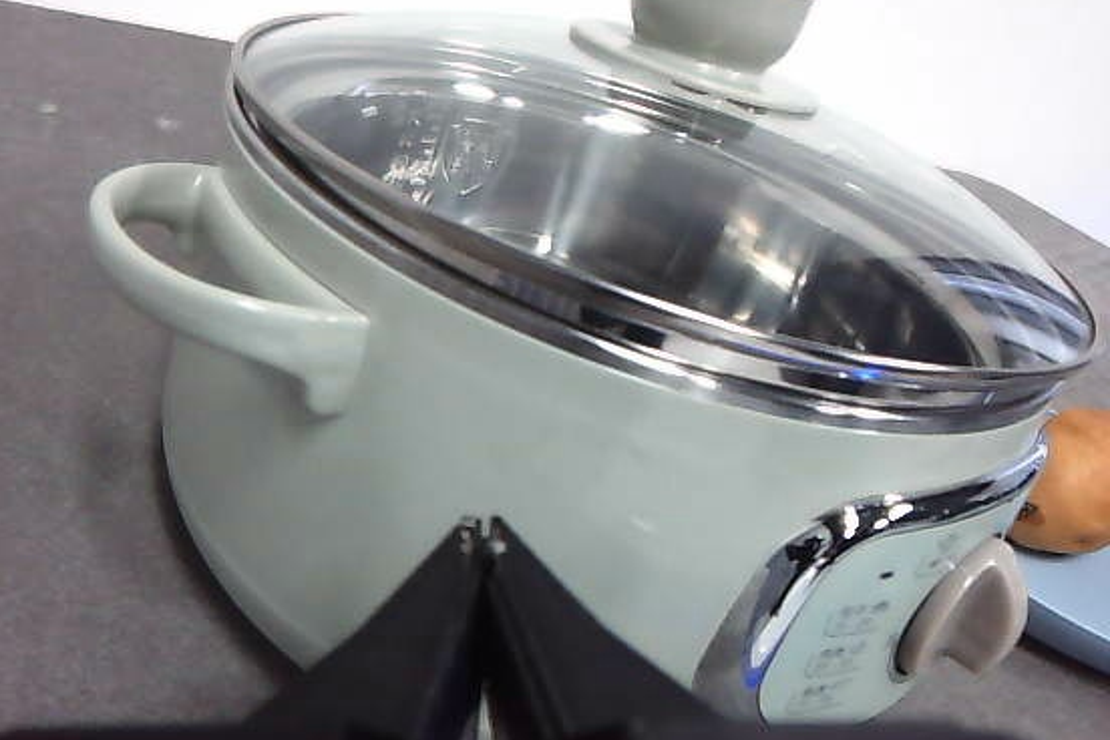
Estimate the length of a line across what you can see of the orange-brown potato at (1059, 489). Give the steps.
Physical size ≈ 6.1 cm
Endpoints: (1059, 415), (1059, 551)
Apparent size = 551 − 415 = 136 px
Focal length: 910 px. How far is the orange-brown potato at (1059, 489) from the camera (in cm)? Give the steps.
Depth = focal length × physical size / apparent size = 910 × 6.1 / 136 = 40.8 cm
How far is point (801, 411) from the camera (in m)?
0.176
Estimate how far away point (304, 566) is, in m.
0.215
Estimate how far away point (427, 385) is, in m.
0.183
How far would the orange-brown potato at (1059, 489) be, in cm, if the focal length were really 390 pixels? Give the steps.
Depth = focal length × physical size / apparent size = 390 × 6.1 / 136 = 17.5 cm
